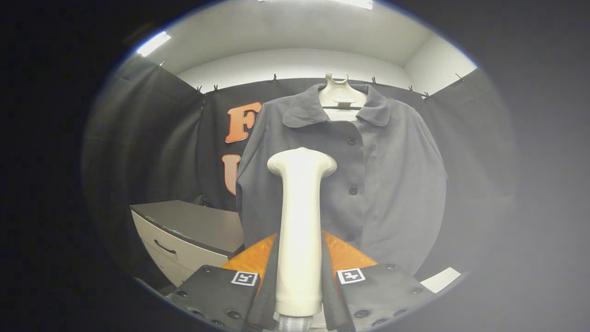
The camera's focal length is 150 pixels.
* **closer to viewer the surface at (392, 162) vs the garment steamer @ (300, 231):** The garment steamer @ (300, 231)
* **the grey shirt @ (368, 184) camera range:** 0.25 metres
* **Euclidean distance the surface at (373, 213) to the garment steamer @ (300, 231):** 0.19 metres
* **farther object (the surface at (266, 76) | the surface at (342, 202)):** The surface at (266, 76)
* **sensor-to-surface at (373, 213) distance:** 0.24 metres
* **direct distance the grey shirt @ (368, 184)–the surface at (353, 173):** 0.04 metres
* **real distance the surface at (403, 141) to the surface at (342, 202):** 0.20 metres
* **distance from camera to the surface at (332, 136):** 0.27 metres
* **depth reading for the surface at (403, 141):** 0.26 metres
